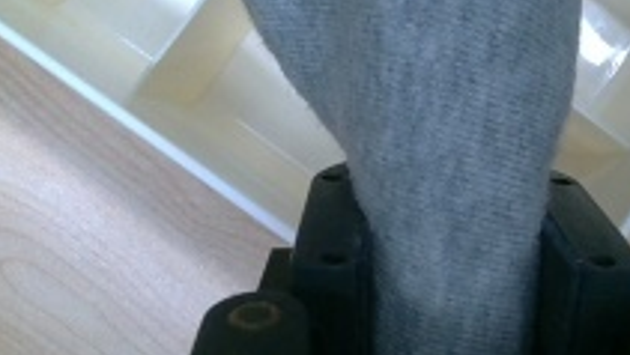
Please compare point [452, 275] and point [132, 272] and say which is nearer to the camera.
point [452, 275]
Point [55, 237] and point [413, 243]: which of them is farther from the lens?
point [55, 237]
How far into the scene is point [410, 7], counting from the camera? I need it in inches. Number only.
2.8
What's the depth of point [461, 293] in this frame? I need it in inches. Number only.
3.1
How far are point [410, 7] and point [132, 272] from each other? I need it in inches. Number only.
7.0
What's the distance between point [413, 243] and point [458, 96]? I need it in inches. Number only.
0.8
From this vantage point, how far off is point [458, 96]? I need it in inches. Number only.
2.9
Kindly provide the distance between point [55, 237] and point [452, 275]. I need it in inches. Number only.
7.2
